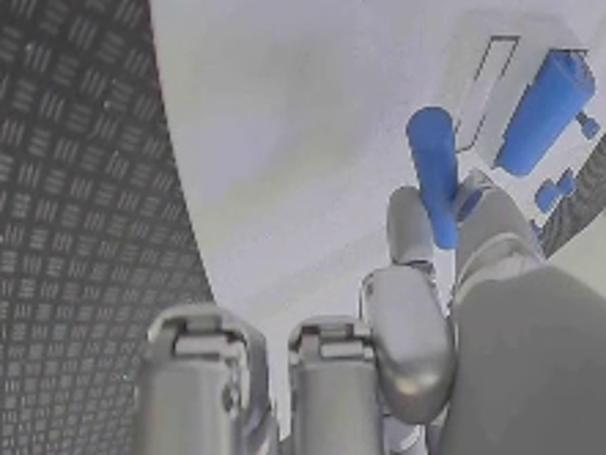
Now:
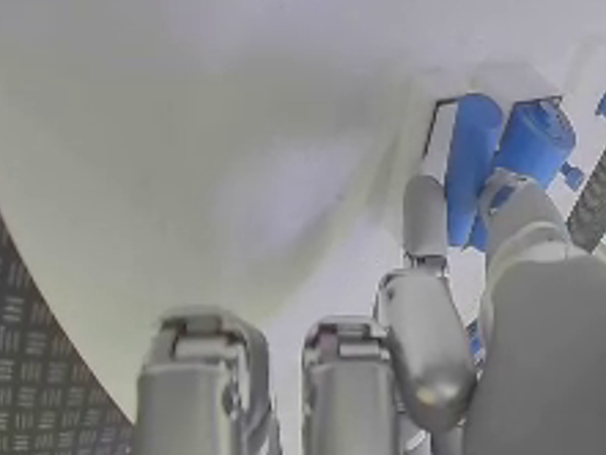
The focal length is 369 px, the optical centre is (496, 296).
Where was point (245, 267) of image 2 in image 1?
[323, 143]
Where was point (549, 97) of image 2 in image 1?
[577, 49]
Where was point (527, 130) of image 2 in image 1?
[558, 71]
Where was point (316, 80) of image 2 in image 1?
[405, 3]
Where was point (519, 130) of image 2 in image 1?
[551, 70]
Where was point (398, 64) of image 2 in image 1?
[464, 2]
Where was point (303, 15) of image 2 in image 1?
out of view
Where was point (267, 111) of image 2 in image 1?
[366, 18]
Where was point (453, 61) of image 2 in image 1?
[504, 8]
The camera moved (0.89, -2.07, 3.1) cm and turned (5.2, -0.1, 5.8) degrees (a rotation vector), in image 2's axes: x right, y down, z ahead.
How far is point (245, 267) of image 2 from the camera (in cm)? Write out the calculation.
Same point in image 1: (323, 143)
Lens distortion: too large to triangulate
Depth by eye ~ 10.0 cm
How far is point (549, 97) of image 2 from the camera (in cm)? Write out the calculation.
Same point in image 1: (577, 49)
Lens distortion: too large to triangulate
Depth by eye ~ 14.7 cm
